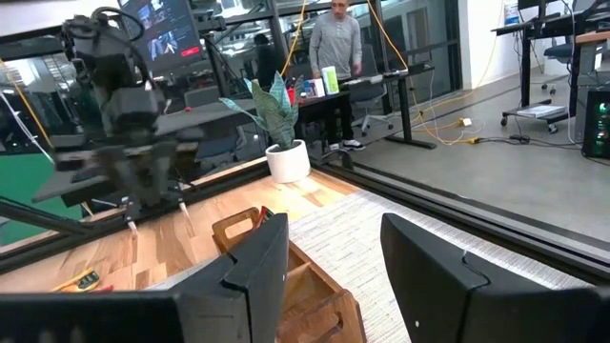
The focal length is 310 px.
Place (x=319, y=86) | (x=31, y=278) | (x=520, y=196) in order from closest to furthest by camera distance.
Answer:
(x=31, y=278) → (x=520, y=196) → (x=319, y=86)

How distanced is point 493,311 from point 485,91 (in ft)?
16.833

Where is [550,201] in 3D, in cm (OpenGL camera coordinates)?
(143.1, -17.3, -183.3)

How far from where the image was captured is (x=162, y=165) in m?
0.411

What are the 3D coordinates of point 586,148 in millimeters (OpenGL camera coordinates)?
(1993, 177, -2217)

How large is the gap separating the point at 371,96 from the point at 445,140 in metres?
0.914

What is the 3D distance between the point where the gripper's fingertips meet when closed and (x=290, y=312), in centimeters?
25.0

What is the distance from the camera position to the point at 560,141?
254.5 cm

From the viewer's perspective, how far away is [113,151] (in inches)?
14.97

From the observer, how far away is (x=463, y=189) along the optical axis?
7.213ft

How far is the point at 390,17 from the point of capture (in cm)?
404.8

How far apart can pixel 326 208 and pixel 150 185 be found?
0.927 ft

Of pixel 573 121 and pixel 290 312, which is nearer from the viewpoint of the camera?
pixel 290 312

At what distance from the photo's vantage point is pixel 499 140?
2864 mm

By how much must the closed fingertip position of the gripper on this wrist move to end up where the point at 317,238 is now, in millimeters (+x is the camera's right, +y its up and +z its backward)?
(0, -80, -355)

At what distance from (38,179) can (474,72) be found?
5.373 metres

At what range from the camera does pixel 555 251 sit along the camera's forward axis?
1.051 feet

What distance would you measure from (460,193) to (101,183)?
2069 millimetres

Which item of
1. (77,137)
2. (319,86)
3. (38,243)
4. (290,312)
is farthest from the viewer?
(319,86)

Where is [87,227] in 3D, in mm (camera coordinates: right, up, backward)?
(-471, -115, -646)

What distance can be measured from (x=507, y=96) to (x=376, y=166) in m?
2.453

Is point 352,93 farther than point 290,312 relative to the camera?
Yes

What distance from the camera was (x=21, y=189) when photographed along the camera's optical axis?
2.814m

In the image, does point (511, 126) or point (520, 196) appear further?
point (511, 126)

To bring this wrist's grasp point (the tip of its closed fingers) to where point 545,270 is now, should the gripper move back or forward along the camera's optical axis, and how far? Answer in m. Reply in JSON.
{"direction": "forward", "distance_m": 0.202}

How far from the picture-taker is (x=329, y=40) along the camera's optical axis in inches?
104.81

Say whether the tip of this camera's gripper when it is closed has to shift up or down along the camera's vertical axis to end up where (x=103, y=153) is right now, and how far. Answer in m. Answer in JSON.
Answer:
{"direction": "up", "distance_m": 0.042}
